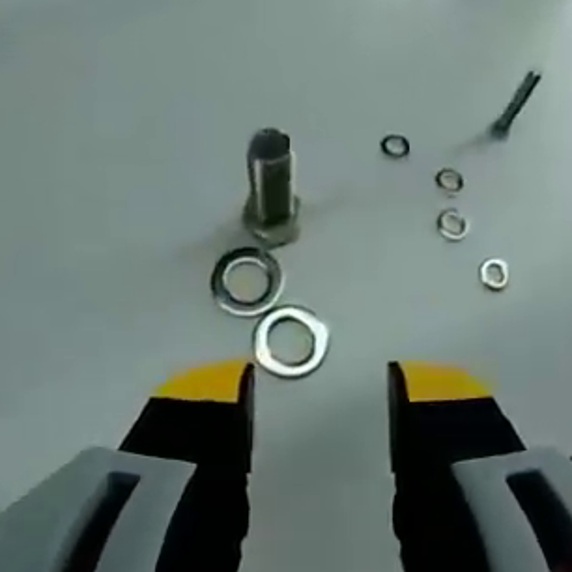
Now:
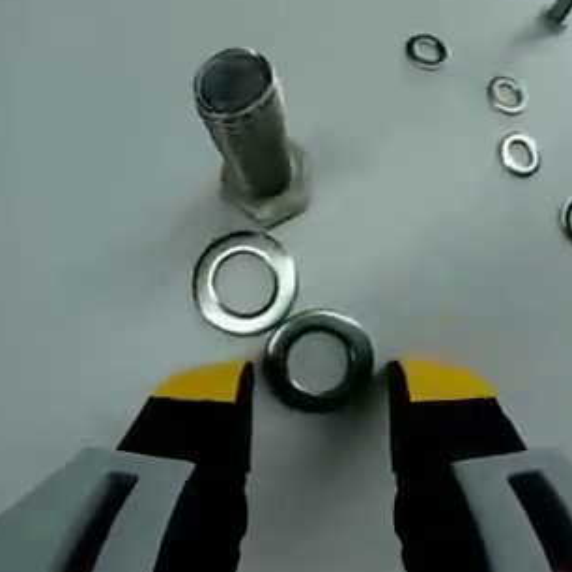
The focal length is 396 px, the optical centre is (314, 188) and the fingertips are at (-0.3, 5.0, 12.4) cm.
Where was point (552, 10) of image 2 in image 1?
[498, 122]
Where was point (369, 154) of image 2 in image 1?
[343, 211]
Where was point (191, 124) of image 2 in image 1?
[224, 166]
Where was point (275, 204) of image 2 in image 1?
[276, 231]
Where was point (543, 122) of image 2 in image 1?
[475, 204]
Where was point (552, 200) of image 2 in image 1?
[475, 260]
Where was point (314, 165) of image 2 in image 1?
[304, 211]
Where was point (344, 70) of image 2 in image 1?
[335, 152]
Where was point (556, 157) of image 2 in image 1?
[482, 229]
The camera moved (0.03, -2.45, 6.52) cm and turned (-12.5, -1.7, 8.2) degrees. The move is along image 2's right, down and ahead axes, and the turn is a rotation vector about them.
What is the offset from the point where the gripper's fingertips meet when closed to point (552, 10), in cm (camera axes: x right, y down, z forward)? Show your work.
Same point in image 1: (498, 122)
Lens distortion: too large to triangulate
Depth by eye ~ 16.5 cm
Right of the camera ~ 12.4 cm
Down from the camera ~ -9.4 cm
From the fingertips = (right, down, depth) - fingertips = (12.4, -9.4, 16.5) - (-0.3, 5.0, 12.4) = (12.7, -14.4, 4.1) cm
Would closing now pinch that exact spot? no
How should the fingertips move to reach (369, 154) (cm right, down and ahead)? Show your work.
Same point in image 1: (343, 211)
Lens distortion: small
Corrected for the turn = (343, 211) rotated by (12.5, 1.7, -8.2) degrees = (352, 119)
Shift in y = 119 - 154 = -35 px
Pixels from centre = 119 - 188 = -69 px
Depth = (focal length * move down - pixels from centre * move ahead) / shift = (396 * (-2.45) - (-69) * 6.52) / (-35) = (-970.2 - (-449.88)) / (-35) = -520.32 / (-35) = 14.9 cm
Right of the camera = (x - centre x) * depth / focal length = (369 - 314) * 14.9 / 396 = 2.1 cm
Down from the camera = (y - centre y) * depth / focal length = (154 - 188) * 14.9 / 396 = -1.3 cm
From the fingertips = (right, down, depth) - fingertips = (2.1, -1.3, 14.9) - (-0.3, 5.0, 12.4) = (2.4, -6.3, 2.5) cm
Would closing now pinch that exact spot? no
